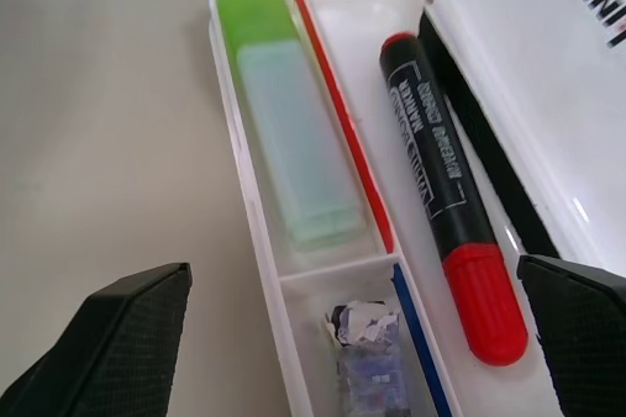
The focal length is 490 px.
* **breadth of the red marker:** 1.7 cm
* **the small grey block compared to the green highlighter, nearer:** the small grey block
* **direct distance the small grey block–the green highlighter:** 8.4 cm
* **the red marker depth from viewpoint:** 14.7 cm
